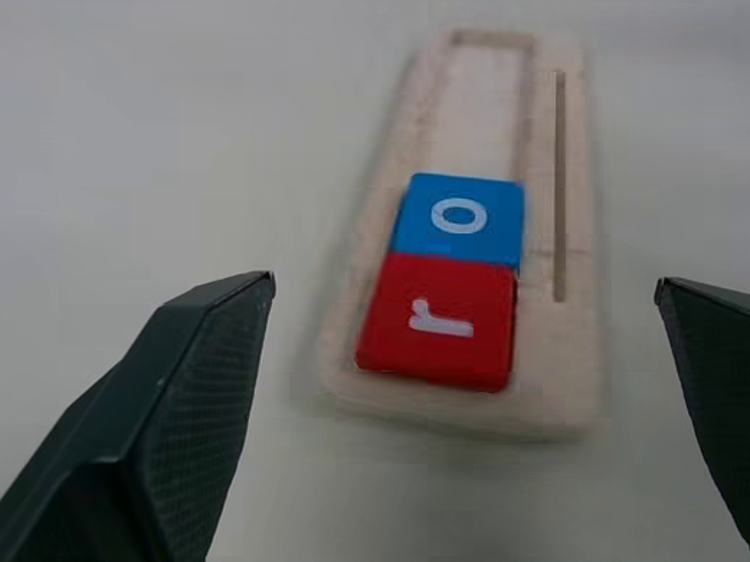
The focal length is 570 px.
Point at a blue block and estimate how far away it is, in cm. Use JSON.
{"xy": [467, 219], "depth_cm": 15.5}
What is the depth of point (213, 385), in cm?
7.3
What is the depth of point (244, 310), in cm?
8.5
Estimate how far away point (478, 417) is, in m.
0.123
